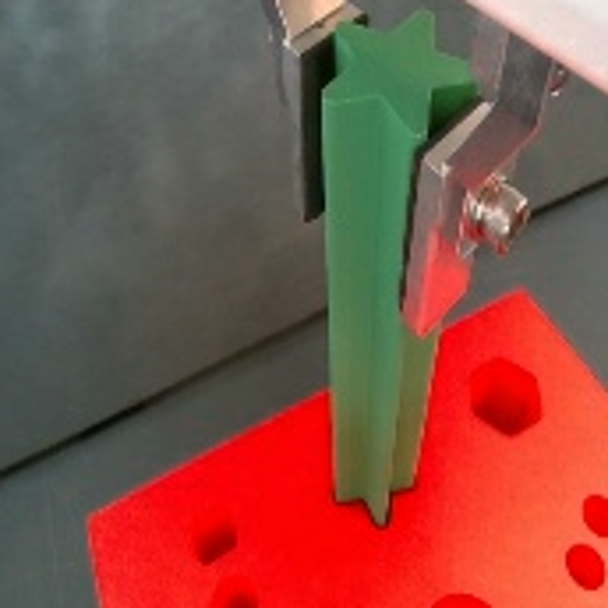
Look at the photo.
I need to know which is nearer the camera, pixel (167, 514) or pixel (58, 143). -> pixel (167, 514)
how far between pixel (174, 217) and pixel (245, 461)
Roughly is fine. Say it as you would aloud. -> one hundred thirty-three millimetres
I'd like the distance from the camera to pixel (245, 461). Roughly is fine. Say it as you would aloud. -> two hundred forty-six millimetres
Between pixel (174, 217) and pixel (422, 581), which is nearer the lens? -> pixel (422, 581)
Depth estimate for pixel (76, 40), please. Roughly is fine. Say it as you would aloud. -> three hundred eighteen millimetres
In three-dimensional space, how far apart are pixel (76, 40) and pixel (58, 143)? Roughly is fine. Say it as you would aloud. -> forty-four millimetres
